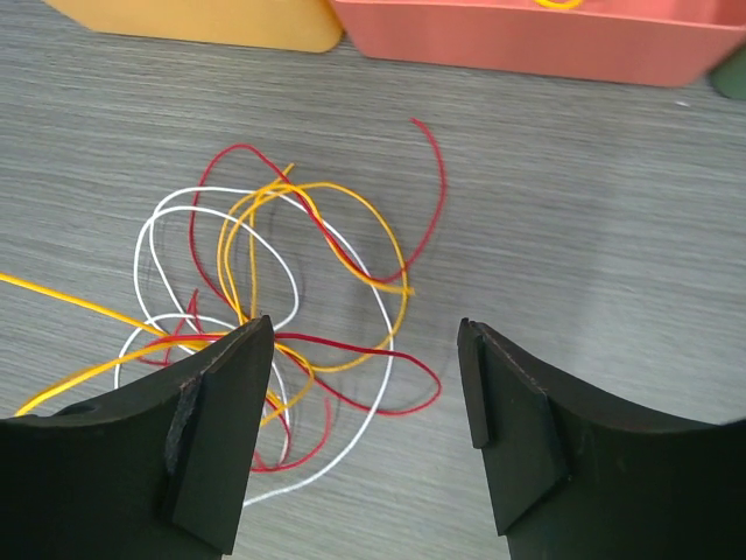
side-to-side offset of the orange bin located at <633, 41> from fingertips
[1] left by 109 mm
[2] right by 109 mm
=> [2]
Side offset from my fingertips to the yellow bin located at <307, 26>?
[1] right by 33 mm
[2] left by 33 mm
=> [2]
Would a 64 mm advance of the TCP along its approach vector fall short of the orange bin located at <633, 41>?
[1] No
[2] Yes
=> [2]
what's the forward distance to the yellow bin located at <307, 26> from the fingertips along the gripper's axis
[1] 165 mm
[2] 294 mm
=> [1]
